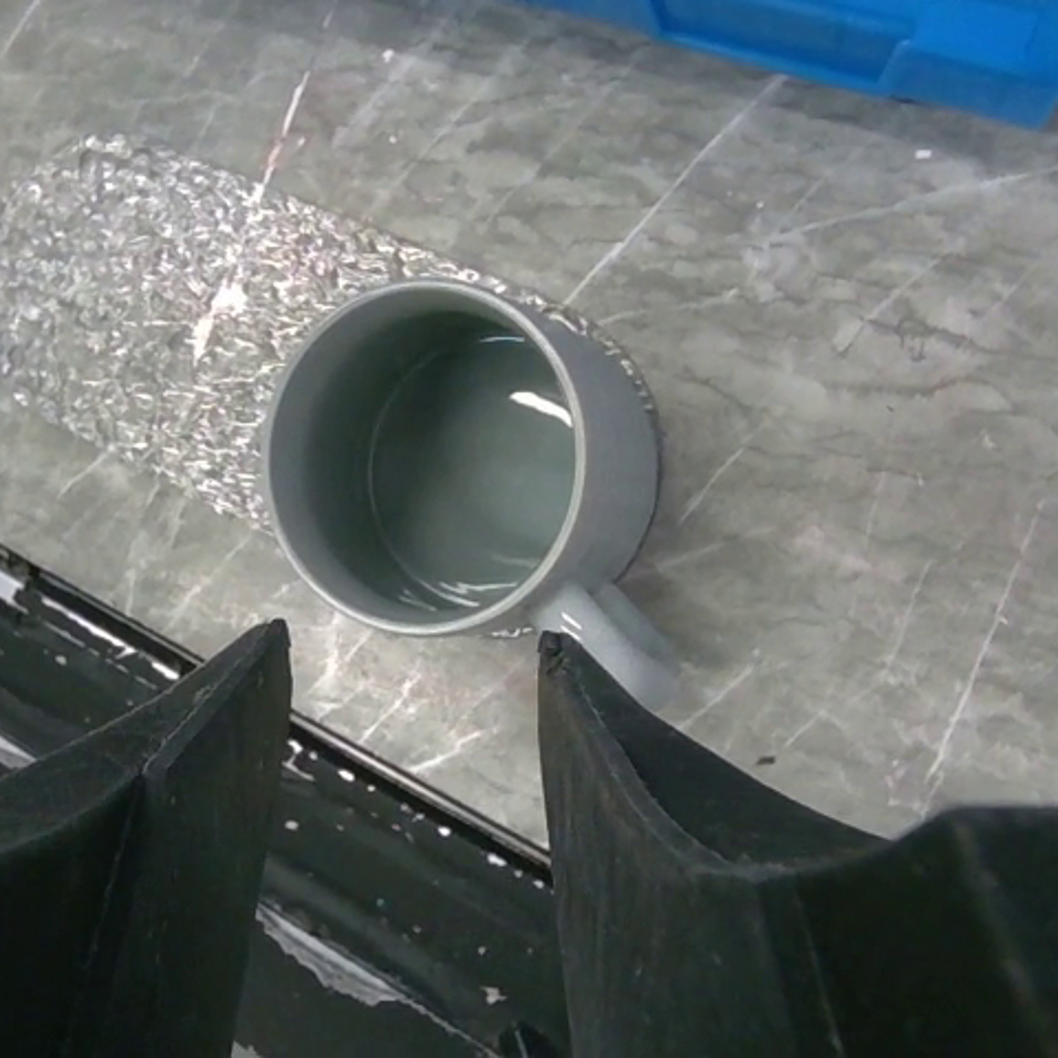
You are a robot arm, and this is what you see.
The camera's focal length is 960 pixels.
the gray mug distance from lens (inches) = 12.8
